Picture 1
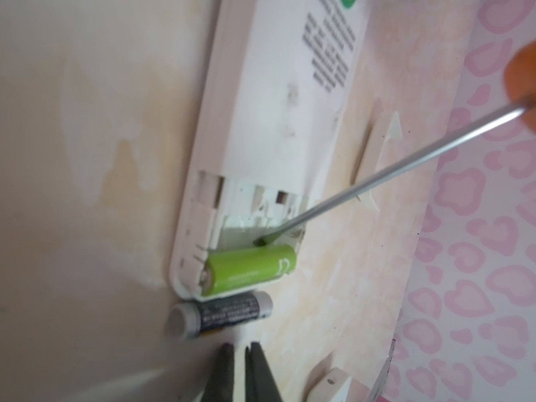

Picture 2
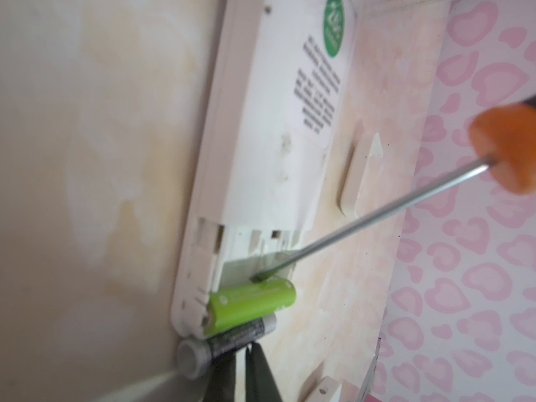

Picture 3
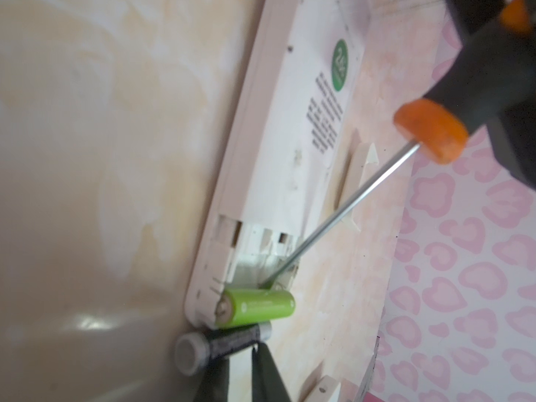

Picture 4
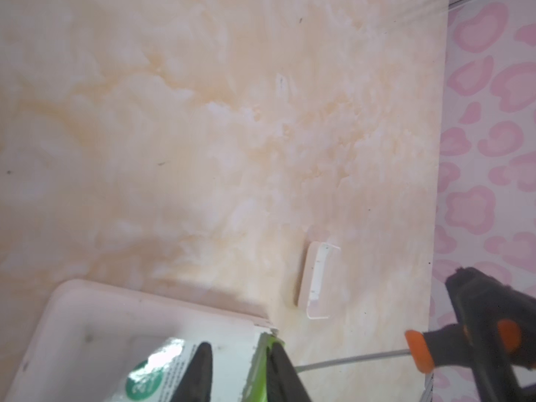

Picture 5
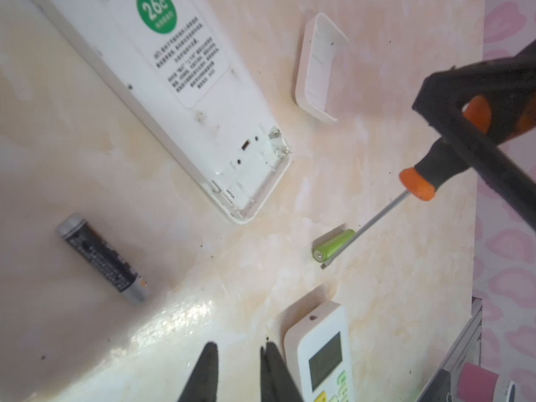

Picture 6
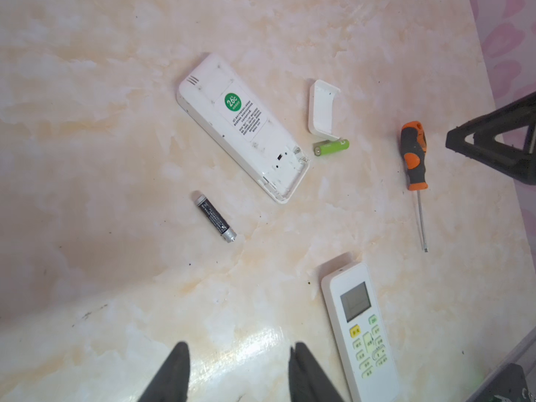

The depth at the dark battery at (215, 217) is 0.199 m.
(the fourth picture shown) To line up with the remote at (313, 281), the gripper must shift right.
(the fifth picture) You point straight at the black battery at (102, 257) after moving 0.051 m to the left and 0.031 m up.
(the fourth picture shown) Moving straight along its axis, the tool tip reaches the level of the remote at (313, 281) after 0.092 m.
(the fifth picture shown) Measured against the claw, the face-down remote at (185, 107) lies left.
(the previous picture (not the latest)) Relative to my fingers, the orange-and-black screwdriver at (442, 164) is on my right.
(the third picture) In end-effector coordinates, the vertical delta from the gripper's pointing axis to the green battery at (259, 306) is 0.027 m up.
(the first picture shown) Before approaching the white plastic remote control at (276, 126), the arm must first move 0.011 m to the right and 0.077 m up.
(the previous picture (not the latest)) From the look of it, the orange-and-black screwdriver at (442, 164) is 0.121 m from the camera.
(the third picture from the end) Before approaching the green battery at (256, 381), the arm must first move 0.011 m to the right and 0.053 m down.
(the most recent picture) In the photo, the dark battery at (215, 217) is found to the left of the gripper.
